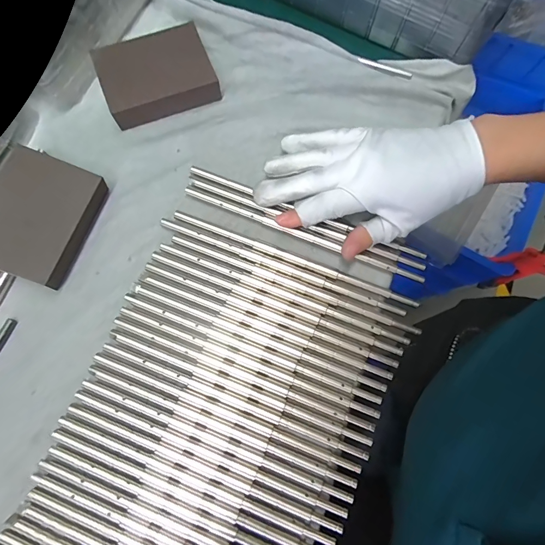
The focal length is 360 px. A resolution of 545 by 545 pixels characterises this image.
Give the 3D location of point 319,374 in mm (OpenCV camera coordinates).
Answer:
(36, 79, 278)

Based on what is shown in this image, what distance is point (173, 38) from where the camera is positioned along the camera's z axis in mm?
327

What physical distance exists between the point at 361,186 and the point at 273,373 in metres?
0.157

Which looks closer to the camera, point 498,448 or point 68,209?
point 498,448

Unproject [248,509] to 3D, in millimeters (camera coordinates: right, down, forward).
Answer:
(-17, 167, 254)

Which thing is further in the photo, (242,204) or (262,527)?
(242,204)

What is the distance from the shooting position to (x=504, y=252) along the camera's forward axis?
69.0 centimetres

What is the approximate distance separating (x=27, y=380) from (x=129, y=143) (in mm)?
213

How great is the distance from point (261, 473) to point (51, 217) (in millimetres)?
255

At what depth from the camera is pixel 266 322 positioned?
28.6cm

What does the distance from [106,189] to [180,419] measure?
19.9 cm

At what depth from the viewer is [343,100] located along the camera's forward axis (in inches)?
13.07

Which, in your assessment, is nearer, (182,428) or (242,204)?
(182,428)

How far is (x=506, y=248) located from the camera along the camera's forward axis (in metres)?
0.688

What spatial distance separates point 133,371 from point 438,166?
274 mm

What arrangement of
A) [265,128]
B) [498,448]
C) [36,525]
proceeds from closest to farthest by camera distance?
[498,448] → [36,525] → [265,128]

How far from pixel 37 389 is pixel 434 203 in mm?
332

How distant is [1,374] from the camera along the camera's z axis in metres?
0.277

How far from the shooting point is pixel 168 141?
326 millimetres

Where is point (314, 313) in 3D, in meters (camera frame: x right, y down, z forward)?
(0.034, 0.033, 0.289)

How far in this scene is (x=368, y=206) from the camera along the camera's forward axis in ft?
0.898

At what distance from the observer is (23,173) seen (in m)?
0.287

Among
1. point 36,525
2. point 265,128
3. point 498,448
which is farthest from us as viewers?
point 265,128
